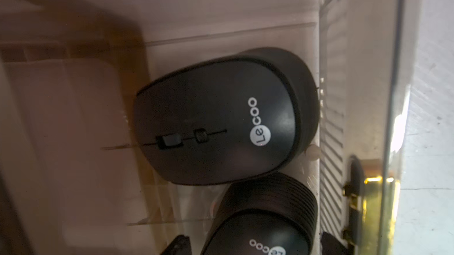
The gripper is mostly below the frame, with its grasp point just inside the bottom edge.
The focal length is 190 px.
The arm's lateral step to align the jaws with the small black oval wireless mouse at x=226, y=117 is 1.2 cm to the left.
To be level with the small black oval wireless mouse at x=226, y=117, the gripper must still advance 2.0 cm.
